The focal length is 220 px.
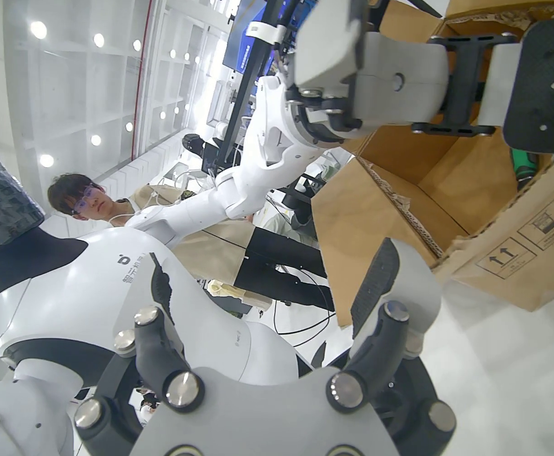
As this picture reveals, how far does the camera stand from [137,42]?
3.996 meters

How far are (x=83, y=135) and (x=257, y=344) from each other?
5.209 metres

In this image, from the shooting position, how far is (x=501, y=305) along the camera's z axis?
27.0cm

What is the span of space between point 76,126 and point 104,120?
55.7 cm

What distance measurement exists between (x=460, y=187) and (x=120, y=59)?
221.63 inches

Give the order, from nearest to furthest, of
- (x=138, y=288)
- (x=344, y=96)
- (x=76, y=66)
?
(x=138, y=288)
(x=344, y=96)
(x=76, y=66)

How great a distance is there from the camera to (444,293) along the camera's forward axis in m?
0.347

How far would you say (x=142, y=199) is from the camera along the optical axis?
1.141 m

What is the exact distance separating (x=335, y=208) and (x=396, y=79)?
0.870ft

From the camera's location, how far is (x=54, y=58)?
9.596 ft

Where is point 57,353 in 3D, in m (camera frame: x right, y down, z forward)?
(-0.311, 0.178, 0.288)

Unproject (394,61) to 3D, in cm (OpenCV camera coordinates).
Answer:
(6.0, -8.5, 11.0)

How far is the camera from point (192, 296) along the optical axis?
452 millimetres

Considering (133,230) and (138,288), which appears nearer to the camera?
(138,288)

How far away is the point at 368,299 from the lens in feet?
0.279

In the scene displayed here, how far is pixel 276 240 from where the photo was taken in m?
1.250

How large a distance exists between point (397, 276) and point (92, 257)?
1.610 feet

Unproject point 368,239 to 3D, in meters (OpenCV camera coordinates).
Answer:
(0.114, 0.018, 0.279)

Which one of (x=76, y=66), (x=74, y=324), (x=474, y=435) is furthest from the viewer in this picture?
(x=76, y=66)

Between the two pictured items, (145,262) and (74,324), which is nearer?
(145,262)

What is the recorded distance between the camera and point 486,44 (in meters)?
0.103

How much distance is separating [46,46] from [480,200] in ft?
16.456

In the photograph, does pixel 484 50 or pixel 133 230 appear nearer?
pixel 484 50
